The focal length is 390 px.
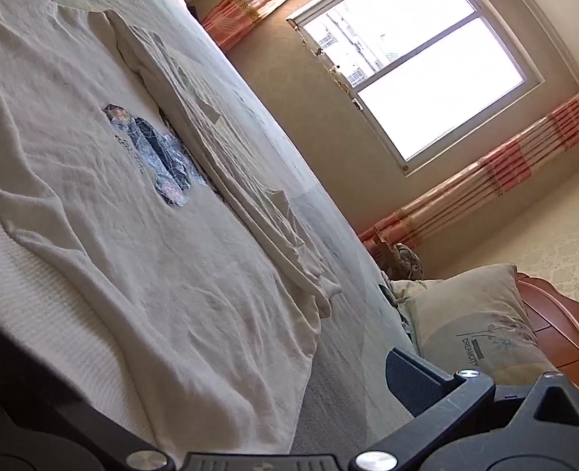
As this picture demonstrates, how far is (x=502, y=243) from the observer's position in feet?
7.500

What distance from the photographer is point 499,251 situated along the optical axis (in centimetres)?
221.3

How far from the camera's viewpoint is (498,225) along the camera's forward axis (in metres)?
2.502

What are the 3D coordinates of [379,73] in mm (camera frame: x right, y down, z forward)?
(656, -1171, 2592)

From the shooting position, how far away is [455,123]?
2590mm

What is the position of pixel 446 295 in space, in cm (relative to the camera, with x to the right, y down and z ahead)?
(48.7, 17.8, 112.5)

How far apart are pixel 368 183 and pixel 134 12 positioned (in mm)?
2236

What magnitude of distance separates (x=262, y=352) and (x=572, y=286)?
1692 millimetres

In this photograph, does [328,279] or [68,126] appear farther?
[328,279]

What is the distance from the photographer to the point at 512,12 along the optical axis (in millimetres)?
2255

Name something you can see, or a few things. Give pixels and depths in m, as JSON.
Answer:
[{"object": "pillow", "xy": [475, 323], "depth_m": 0.940}]

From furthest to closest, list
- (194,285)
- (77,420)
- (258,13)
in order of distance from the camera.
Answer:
(258,13) > (194,285) > (77,420)

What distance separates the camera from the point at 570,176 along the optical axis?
2351 millimetres

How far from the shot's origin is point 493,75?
2480 mm

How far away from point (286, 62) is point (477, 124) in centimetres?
143.5

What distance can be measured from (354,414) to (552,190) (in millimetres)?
2840

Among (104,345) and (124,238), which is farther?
(124,238)

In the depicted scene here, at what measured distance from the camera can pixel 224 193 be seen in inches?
15.48
